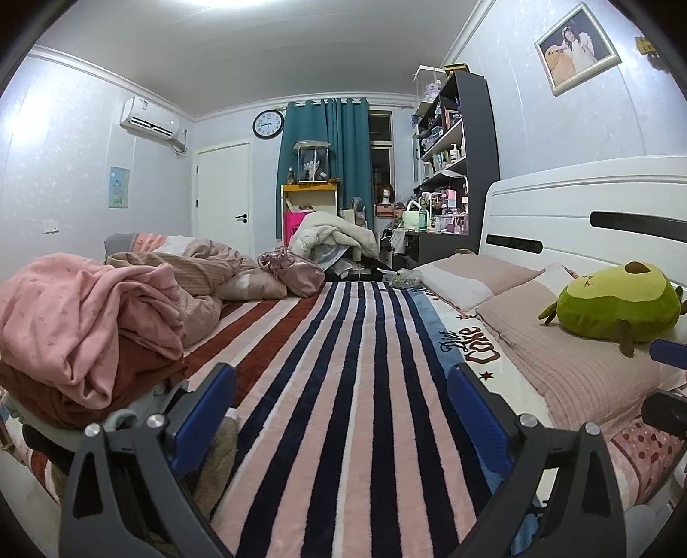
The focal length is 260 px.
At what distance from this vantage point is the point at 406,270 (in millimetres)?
1364

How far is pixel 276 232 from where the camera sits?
10.345 ft

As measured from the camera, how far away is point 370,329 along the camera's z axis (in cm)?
82.7

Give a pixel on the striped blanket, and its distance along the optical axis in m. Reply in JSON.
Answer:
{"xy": [344, 386], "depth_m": 0.518}

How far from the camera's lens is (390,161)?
295.9 centimetres

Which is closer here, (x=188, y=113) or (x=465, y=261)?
(x=465, y=261)

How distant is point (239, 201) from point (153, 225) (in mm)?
1178

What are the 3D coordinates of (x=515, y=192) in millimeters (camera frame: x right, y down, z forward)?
(906, -510, 1095)

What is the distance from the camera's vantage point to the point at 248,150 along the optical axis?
2.945 metres

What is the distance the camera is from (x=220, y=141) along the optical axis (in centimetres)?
291.5

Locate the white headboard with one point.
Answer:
[580,205]

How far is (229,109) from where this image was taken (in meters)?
2.769

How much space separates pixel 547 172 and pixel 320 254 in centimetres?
158.8

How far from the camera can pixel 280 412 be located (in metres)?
0.423

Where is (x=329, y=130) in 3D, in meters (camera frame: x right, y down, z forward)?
(-0.148, -1.927, 2.764)

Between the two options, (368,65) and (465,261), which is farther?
(368,65)

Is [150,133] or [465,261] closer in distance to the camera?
[465,261]

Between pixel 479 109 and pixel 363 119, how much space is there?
177.2cm

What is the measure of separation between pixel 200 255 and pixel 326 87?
283.5cm
